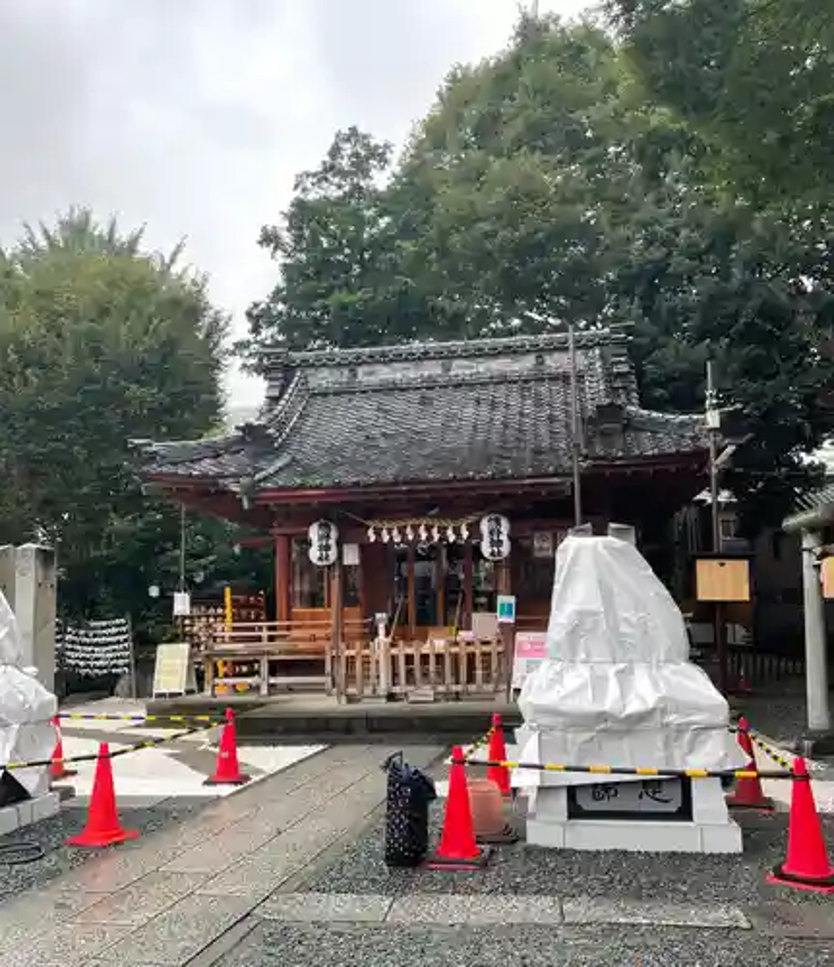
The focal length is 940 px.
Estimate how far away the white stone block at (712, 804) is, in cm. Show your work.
Edge pixels: (710, 777), (710, 824)
Physical size ≈ 33.4 cm
Apparent size = 824 - 777 = 47 px
Distance = focal length × physical size / apparent size = 940 × 33.4 / 47 = 668.0 cm
